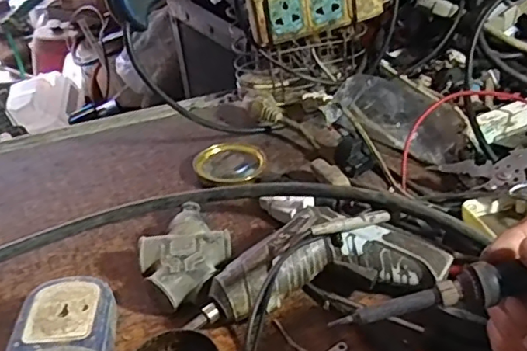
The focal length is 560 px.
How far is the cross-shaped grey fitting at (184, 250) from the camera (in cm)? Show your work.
Endpoints: (150, 291), (229, 231)
True size ≈ 7.8 cm
Apparent size = √((229 − 150)² + (291 − 231)²) = 99 px
Depth = focal length × true size / apparent size = 560 × 7.8 / 99 = 44.1 cm
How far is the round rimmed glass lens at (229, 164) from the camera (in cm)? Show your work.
Endpoints: (192, 165), (266, 162)
True size ≈ 7.2 cm
Apparent size = √((266 − 192)² + (165 − 162)²) = 74 px
Depth = focal length × true size / apparent size = 560 × 7.2 / 74 = 54.5 cm
